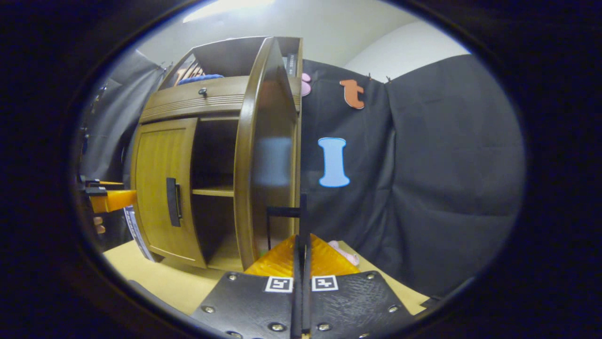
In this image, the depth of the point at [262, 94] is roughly 133 mm.
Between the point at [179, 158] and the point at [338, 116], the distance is 798 mm.
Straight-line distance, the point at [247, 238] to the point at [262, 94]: 160 mm.
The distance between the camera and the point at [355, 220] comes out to 781 mm.
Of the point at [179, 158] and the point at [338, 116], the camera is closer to the point at [179, 158].
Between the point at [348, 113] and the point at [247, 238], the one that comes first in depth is the point at [247, 238].
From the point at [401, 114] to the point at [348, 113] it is 398 mm.
